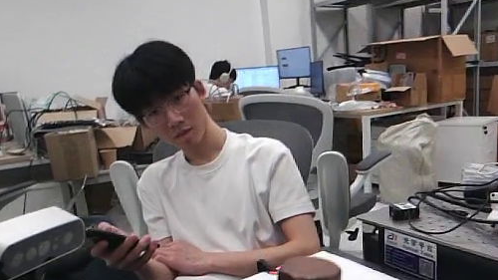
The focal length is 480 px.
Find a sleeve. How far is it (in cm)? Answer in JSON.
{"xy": [155, 221], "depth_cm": 116.7}
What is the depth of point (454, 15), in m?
4.440
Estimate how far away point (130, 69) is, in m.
0.932
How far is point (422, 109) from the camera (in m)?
3.889
